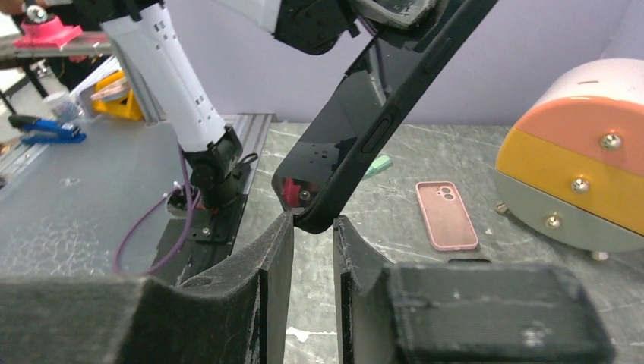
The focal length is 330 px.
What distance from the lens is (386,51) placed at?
0.17 meters

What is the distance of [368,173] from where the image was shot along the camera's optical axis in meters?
0.66

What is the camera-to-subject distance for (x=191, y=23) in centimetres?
68.1

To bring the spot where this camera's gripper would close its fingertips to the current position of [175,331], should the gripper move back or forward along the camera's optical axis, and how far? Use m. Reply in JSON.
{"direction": "back", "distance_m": 0.105}

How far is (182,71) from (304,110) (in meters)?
0.41

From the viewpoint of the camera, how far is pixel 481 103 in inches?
30.70

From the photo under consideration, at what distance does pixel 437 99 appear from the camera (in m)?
0.78

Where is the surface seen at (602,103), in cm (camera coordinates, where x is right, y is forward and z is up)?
(33.3, 39.5, 9.3)

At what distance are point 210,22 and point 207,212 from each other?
397mm

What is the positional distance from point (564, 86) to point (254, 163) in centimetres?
55.8

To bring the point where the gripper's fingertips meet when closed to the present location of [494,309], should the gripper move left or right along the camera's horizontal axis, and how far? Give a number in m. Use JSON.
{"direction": "right", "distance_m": 0.022}

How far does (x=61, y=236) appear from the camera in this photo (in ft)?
1.86

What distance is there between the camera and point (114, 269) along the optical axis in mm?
517

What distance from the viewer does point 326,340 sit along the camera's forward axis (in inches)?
17.30

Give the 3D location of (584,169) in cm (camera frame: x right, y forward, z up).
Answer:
(34.8, 44.2, 1.5)

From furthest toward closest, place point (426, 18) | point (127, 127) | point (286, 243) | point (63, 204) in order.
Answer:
point (127, 127)
point (63, 204)
point (426, 18)
point (286, 243)

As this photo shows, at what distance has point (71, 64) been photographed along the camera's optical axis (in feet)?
3.97

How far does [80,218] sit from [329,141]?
634mm

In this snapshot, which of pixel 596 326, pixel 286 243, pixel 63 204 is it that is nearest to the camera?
pixel 596 326

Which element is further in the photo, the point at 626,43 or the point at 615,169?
the point at 626,43

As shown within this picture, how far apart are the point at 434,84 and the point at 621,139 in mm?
411

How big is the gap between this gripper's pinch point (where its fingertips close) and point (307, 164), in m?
0.03

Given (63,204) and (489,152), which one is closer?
(63,204)

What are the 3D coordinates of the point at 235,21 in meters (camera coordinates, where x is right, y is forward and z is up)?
(-0.190, 0.677, 0.328)

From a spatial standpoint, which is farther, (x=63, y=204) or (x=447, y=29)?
(x=63, y=204)

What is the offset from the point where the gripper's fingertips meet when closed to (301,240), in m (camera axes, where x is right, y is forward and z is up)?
(-0.038, 0.409, -0.083)

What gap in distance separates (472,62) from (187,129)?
599 millimetres
